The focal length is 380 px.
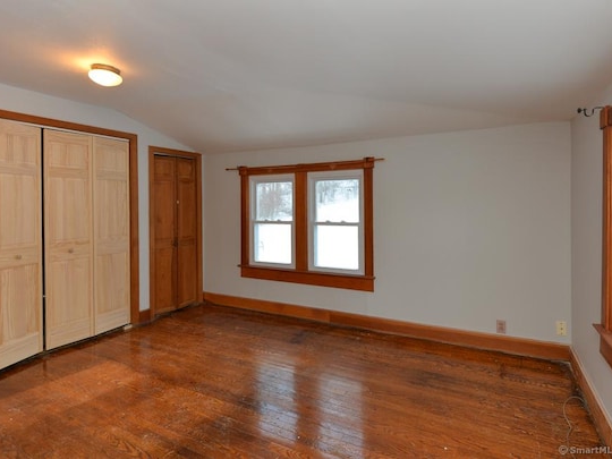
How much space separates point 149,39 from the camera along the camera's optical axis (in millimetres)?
2376

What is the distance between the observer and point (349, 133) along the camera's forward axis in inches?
155

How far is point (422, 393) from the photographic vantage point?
2730 mm

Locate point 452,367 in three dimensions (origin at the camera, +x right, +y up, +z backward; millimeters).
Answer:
(1233, -1160, -3160)

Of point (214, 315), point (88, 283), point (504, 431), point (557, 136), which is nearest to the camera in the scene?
point (504, 431)

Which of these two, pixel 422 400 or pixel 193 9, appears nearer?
pixel 193 9

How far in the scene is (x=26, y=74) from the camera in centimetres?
305

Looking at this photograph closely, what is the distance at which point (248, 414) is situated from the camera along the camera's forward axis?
8.22 ft

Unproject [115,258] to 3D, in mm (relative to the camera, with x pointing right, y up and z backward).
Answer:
(-2070, -320, -4181)

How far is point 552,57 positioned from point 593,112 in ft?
2.89

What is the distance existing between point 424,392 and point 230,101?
292 cm

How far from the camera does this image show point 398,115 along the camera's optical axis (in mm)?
3381

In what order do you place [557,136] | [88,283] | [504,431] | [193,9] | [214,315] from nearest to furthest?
[193,9] < [504,431] < [557,136] < [88,283] < [214,315]

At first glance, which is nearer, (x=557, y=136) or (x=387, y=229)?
(x=557, y=136)

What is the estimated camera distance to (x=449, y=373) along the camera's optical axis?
3.05m

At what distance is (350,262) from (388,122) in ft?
5.25

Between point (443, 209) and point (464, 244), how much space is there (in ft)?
1.28

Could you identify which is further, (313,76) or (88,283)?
(88,283)

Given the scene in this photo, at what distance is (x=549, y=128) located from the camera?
3.21 m

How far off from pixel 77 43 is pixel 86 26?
296mm

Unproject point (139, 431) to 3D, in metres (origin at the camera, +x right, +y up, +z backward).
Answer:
(-1.01, -1.23, -2.35)

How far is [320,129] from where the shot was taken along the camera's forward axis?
12.8 feet

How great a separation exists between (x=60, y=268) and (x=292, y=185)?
8.37 feet
